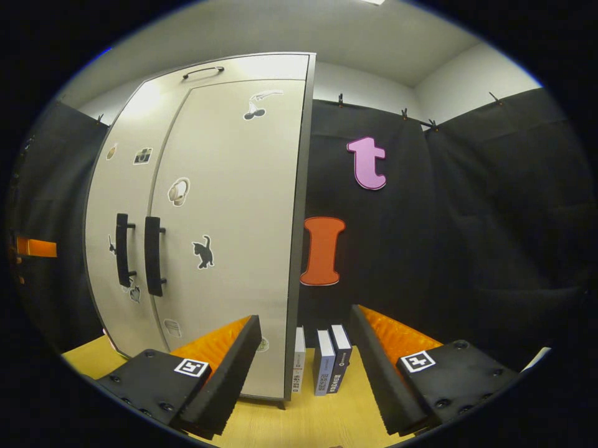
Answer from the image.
1. Determine the additional camera distance of the spot at [326, 248] over the spot at [229, 263].
The spot at [326, 248] is 18.8 in farther back.
2. Tell me: the spot at [203, 320] or the spot at [311, 214], which is nearer the camera?
Closer: the spot at [203, 320]
3. Which of the spot at [204, 177] and the spot at [390, 157] is the camera farther from?
The spot at [390, 157] is the farther one.
4. distance from camera to the spot at [321, 378]?
Looks like 16.2 in.
5. Measure the straight-line distance from the spot at [326, 248] to the spot at [203, 320].
It's about 22.3 in.
6. I want to know how far the spot at [204, 177] is from the spot at [390, 157].
That's roughly 32.8 in.
